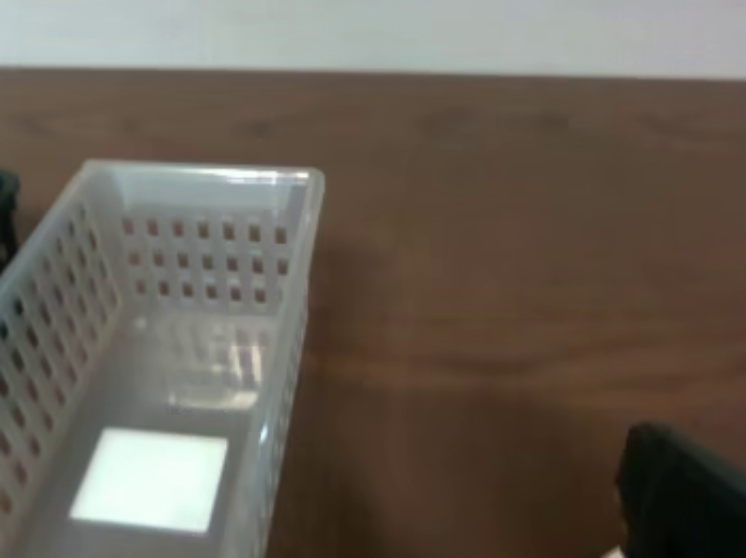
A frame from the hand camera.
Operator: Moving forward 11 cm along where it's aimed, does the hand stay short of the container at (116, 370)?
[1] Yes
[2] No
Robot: 1
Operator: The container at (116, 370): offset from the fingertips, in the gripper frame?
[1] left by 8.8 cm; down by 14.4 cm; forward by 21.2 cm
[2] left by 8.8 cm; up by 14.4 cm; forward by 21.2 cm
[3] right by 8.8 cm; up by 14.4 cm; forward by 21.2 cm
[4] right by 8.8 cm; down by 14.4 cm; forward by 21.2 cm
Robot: 1
